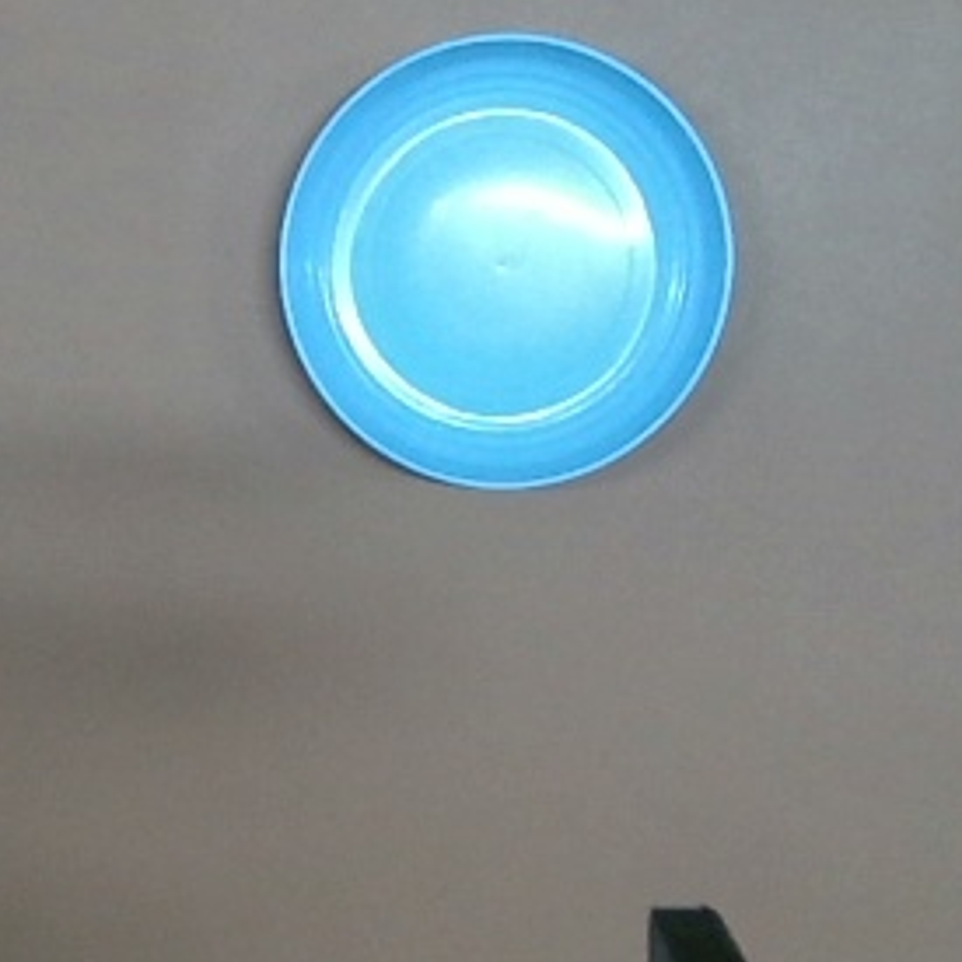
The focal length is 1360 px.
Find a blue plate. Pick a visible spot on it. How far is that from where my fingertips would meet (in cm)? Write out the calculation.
Where the fingertips would meet: pixel (254, 932), depth ≈ 16.4 cm
Blue plate: pixel (512, 225), depth ≈ 60.7 cm
Forward = object depth - fingertip depth = 60.7 - 16.4 = 44.3 cm
Right of the fingertips ≈ 8.6 cm
Down from the fingertips ≈ -15.6 cm
Straight-line distance = √(forward² + right² + down²) = √(44.3² + 8.6² + (-15.6)²) = 47.7 cm
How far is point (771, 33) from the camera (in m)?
0.597
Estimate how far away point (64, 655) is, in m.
0.646
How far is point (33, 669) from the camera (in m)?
0.647
